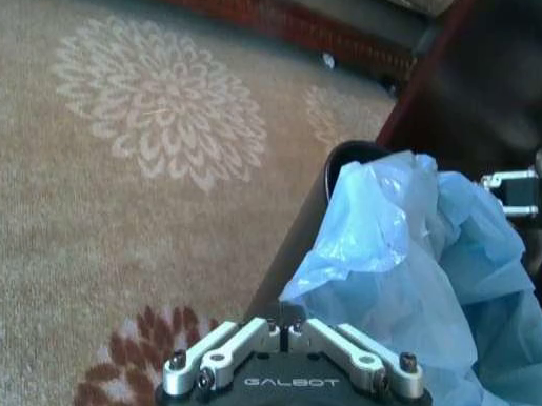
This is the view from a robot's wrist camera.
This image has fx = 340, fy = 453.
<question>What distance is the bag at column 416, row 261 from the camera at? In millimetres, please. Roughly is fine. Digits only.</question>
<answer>213</answer>
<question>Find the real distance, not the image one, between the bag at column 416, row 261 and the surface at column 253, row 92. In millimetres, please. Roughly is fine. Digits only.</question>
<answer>738</answer>
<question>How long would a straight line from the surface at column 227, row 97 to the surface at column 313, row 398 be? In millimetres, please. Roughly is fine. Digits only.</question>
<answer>757</answer>
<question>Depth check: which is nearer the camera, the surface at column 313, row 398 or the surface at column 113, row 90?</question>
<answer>surface at column 313, row 398</answer>
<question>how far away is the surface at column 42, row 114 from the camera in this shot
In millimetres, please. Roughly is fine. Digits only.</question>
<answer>529</answer>
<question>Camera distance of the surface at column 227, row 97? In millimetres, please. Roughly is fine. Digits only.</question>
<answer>821</answer>
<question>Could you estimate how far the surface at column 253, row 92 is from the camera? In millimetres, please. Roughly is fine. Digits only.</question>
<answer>895</answer>
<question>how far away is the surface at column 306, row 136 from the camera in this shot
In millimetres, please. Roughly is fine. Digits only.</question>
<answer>898</answer>
